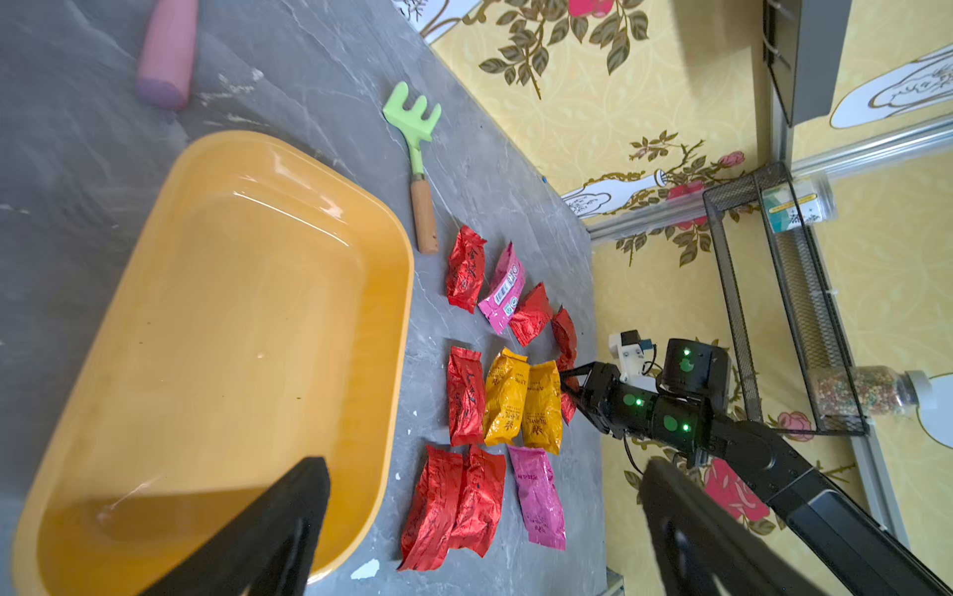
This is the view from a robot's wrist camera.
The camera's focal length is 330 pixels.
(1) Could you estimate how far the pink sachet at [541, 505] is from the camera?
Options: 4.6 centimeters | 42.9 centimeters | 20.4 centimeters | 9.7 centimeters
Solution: 42.9 centimeters
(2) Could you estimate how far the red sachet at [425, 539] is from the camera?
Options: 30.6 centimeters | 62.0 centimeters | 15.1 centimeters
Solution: 30.6 centimeters
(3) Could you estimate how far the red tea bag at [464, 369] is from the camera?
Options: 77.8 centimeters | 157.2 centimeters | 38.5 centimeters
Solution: 38.5 centimeters
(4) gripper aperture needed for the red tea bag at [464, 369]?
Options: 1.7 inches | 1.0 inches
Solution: 1.7 inches
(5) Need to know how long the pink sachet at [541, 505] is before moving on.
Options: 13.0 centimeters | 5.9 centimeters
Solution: 13.0 centimeters
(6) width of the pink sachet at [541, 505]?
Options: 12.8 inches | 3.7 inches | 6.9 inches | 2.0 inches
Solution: 2.0 inches
